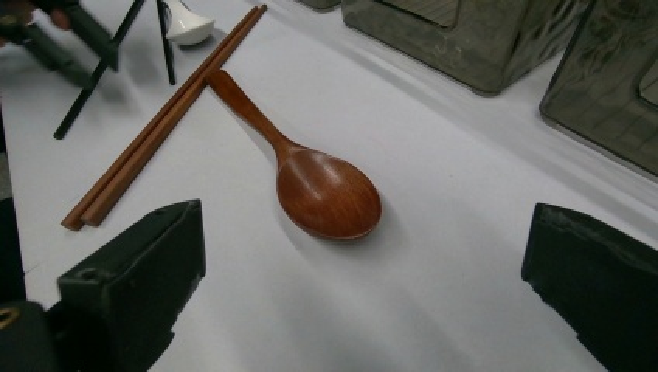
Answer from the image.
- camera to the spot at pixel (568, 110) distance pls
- 17.6 centimetres
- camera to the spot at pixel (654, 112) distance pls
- 14.7 centimetres
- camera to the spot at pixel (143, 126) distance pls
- 22.9 centimetres
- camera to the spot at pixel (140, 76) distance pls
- 27.2 centimetres
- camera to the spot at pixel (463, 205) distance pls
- 16.1 centimetres
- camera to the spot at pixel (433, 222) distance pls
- 15.7 centimetres
